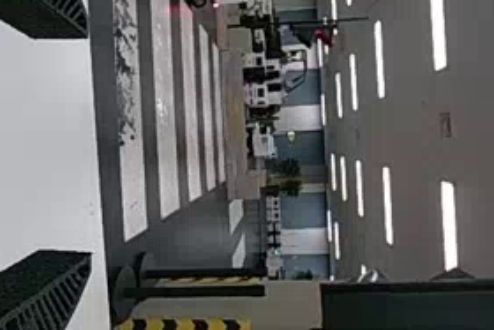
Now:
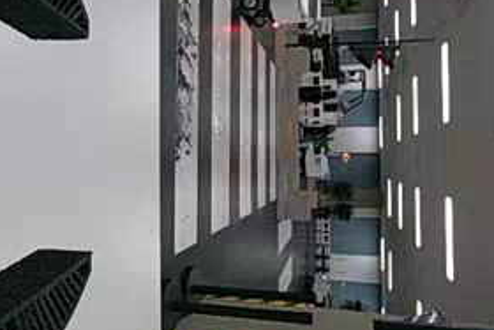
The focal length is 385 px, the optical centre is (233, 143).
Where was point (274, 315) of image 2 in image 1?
[228, 291]
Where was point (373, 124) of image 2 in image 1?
[315, 102]
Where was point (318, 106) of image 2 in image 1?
[262, 87]
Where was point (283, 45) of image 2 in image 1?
[224, 25]
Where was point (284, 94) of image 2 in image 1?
[229, 75]
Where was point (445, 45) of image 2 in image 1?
[378, 23]
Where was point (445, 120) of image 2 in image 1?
[381, 96]
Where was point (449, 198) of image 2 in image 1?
[386, 168]
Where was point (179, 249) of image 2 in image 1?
[129, 236]
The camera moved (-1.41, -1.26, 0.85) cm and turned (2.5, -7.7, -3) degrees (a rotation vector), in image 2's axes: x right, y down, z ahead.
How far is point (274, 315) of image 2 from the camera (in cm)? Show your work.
In image 1: (228, 291)
Lens distortion: small
Corrected for the turn = (228, 291) rotated by (-2.5, 7.7, 3) degrees = (272, 312)
Shift in y = 312 - 315 = -3 px, too small to triangulate
Depth by eye ≈ 217.0 cm
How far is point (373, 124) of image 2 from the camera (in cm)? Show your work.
In image 1: (315, 102)
Lens distortion: small
Corrected for the turn = (315, 102) rotated by (-2.5, 7.7, 3) degrees = (372, 124)
Shift in x = 372 - 373 = -1 px, too small to triangulate
Depth by eye ≈ 1364.8 cm
